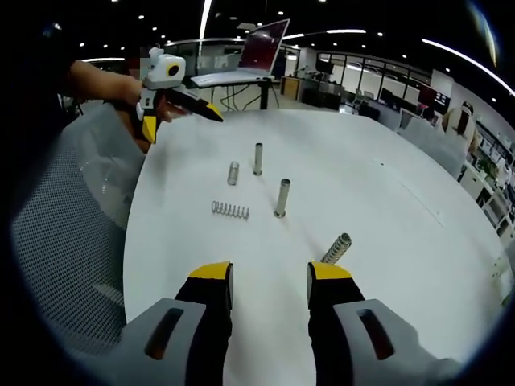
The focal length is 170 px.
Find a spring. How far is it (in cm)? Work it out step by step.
Location: (220, 208)
Edges: (212, 206), (249, 214)
Apparent size = sqrt((249 - 212)**2 + (214 - 206)**2) = 38 px
Real size ~ 5.4 cm
Distance = focal length * real size / apparent size = 170 * 5.4 / 38 = 24.2 cm
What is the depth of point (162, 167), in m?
0.307
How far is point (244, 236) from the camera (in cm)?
20.5
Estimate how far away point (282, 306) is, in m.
0.141
